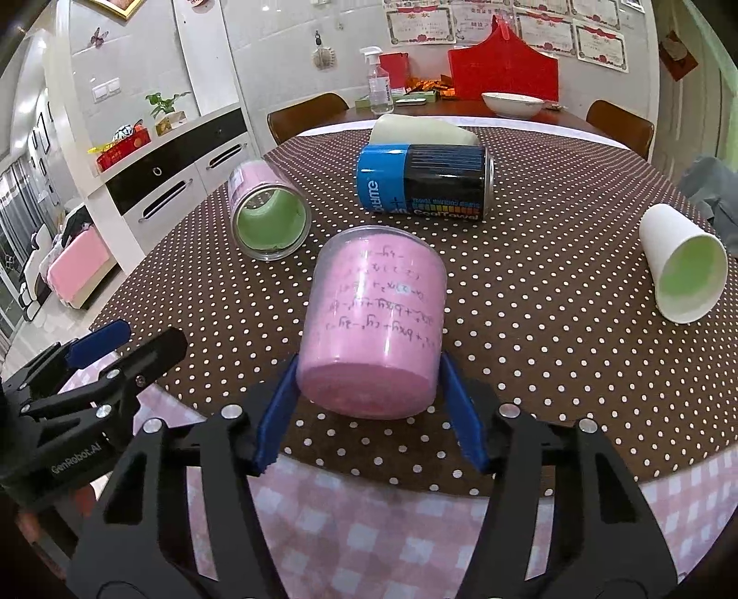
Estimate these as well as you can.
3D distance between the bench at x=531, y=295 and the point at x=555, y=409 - 81 mm
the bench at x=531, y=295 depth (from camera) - 167 mm
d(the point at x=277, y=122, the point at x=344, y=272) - 798 mm
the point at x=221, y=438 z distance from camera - 62 mm
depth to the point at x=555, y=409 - 111 mm
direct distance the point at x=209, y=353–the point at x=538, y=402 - 206 mm
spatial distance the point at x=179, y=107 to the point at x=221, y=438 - 1797 mm
